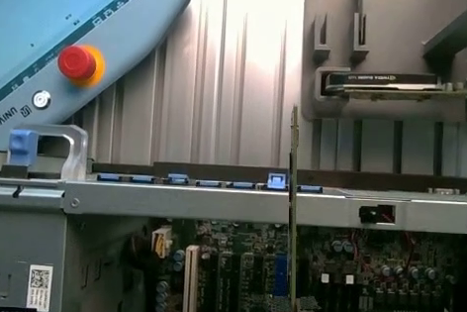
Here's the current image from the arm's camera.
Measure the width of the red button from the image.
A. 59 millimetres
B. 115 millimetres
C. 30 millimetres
C
